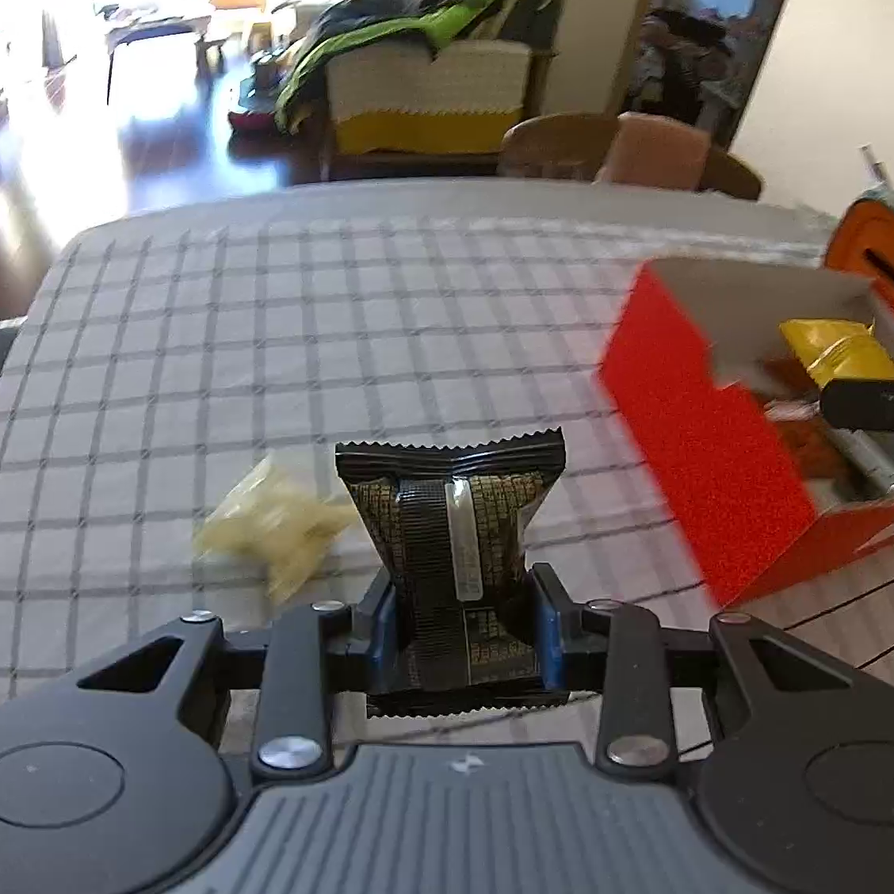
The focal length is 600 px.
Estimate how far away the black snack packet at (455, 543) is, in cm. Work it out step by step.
Real span ≈ 5.6 cm
Edges: (449, 447), (465, 686)
Span in pixels = √((465 − 449)² + (686 − 447)²) = 240 px
Depth = focal length × real span ÷ span in pixels = 600 × 5.6 ÷ 240 = 14.0 cm
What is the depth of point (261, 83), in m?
2.231
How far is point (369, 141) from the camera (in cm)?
181.3
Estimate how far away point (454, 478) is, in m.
0.132
